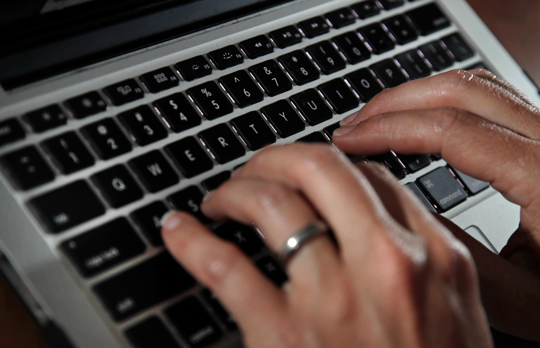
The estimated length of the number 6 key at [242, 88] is 1.8 cm.
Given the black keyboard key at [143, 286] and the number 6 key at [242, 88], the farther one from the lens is the number 6 key.
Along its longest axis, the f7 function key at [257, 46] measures 1.4 cm.
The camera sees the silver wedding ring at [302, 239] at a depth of 17.4 cm.
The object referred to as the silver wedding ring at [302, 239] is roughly 1.8 cm long.
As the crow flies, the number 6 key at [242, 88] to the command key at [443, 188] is 10.0 cm.
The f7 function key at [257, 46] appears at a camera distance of 24.0 cm.
